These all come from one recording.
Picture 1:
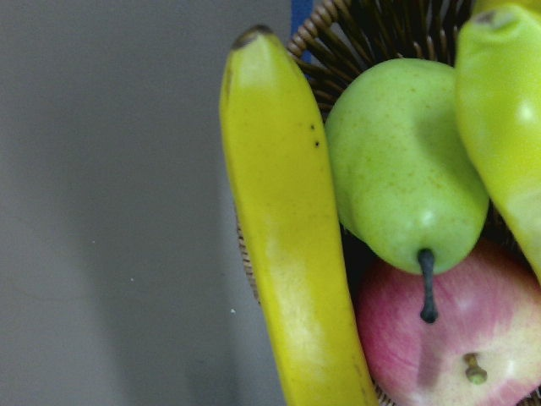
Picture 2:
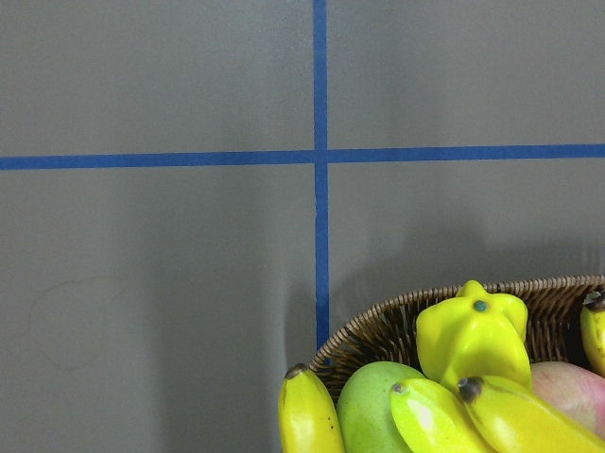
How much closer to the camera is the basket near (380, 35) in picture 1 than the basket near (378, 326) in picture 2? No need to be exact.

14 cm

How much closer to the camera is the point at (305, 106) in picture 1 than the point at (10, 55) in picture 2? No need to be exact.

22 cm

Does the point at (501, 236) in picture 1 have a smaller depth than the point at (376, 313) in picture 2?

Yes

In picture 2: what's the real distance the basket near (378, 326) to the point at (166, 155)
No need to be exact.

20 cm

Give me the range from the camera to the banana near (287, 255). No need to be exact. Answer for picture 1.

14 cm

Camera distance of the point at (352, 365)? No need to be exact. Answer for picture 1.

15 cm

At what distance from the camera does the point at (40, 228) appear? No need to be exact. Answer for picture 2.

34 cm

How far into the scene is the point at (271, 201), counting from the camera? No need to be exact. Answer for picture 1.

13 cm

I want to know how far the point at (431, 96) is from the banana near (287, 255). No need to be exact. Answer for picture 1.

7 cm

